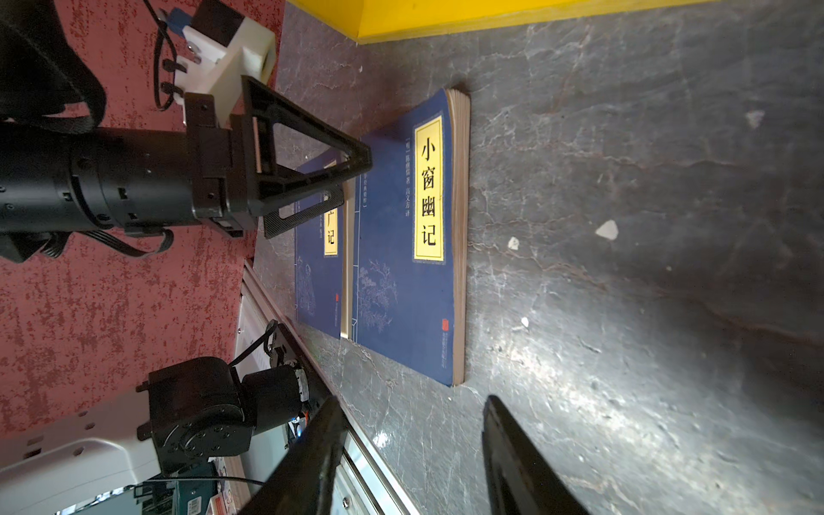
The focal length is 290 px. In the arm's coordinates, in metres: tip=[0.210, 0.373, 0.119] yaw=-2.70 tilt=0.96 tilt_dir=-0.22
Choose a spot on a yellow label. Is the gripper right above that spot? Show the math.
Yellow label: pixel (427, 133)
Going straight down, the gripper lands at: (542, 352)
Error right in the picture ≈ -0.069 m
Error up in the picture ≈ 0.135 m
Picture right, in the arm's axes = (cos(yaw), sin(yaw)) = (cos(-2.70), sin(-2.70)) = (-0.904, -0.427)
Picture up, in the arm's axes = (-sin(yaw), cos(yaw)) = (0.427, -0.904)
Move = error right × picture right + error up × picture up = -0.069 × (-0.904, -0.427) + 0.135 × (0.427, -0.904) = (0.120, -0.093) m
Target = tip + move = (0.210, 0.373) + (0.120, -0.093) = (0.330, 0.280) m
Distance to move = √(0.120² + (-0.093)²) = 0.152 m
Lined up (within 0.02 m)? 0.152 ≥ 0.02, so no
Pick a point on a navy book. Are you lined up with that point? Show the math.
Navy book: pixel (319, 234)
Going straight down, the gripper lands at: (542, 352)
Error right in the picture ≈ -0.239 m
Error up in the picture ≈ 0.081 m
Picture right, in the arm's axes = (cos(yaw), sin(yaw)) = (cos(-2.70), sin(-2.70)) = (-0.904, -0.427)
Picture up, in the arm's axes = (-sin(yaw), cos(yaw)) = (0.427, -0.904)
Move = error right × picture right + error up × picture up = -0.239 × (-0.904, -0.427) + 0.081 × (0.427, -0.904) = (0.251, 0.029) m
Target = tip + move = (0.210, 0.373) + (0.251, 0.029) = (0.461, 0.402) m
Distance to move = √(0.251² + 0.029²) = 0.253 m
Lined up (within 0.02 m)? 0.253 ≥ 0.02, so no
